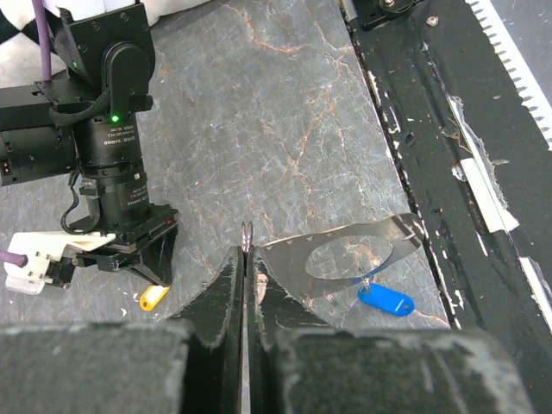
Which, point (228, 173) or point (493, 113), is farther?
point (228, 173)

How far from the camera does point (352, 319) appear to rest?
1.123ft

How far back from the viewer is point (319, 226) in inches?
15.01

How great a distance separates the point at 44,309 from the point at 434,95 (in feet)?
1.837

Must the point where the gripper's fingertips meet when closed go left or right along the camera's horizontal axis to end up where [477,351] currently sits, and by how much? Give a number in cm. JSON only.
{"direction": "right", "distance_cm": 3.0}

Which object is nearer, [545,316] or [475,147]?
[545,316]

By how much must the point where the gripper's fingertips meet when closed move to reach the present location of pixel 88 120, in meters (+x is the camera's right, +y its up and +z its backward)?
(-0.140, 0.089, -0.143)

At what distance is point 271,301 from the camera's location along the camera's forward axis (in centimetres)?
9.2

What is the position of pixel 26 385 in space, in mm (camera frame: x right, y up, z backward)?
(-21, -15, -29)

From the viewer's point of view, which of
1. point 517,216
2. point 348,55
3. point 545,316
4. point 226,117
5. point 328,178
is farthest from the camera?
point 226,117

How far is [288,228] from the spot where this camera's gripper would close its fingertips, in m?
0.246

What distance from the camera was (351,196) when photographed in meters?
0.378

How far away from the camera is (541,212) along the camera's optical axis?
310 mm

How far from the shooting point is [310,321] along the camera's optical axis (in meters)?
0.080

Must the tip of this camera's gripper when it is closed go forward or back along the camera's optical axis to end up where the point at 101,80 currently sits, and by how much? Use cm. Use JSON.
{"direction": "forward", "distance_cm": 12.8}

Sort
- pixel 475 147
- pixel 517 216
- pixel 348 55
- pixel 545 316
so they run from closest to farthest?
pixel 545 316, pixel 517 216, pixel 475 147, pixel 348 55

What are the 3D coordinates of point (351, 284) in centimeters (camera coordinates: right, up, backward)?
(7.0, -7.2, -35.2)

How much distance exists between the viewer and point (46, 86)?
0.279 metres

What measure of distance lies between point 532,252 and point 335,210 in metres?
0.163

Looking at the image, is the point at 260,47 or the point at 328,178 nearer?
the point at 328,178

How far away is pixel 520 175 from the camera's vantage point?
1.060ft

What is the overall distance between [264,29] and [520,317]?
425mm

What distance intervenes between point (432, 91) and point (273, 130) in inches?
6.68

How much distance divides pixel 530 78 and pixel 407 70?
0.106 m

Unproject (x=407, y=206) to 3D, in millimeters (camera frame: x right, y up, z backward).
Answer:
(121, 0, -354)

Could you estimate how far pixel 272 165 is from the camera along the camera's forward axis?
424 millimetres

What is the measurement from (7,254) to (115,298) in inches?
9.21
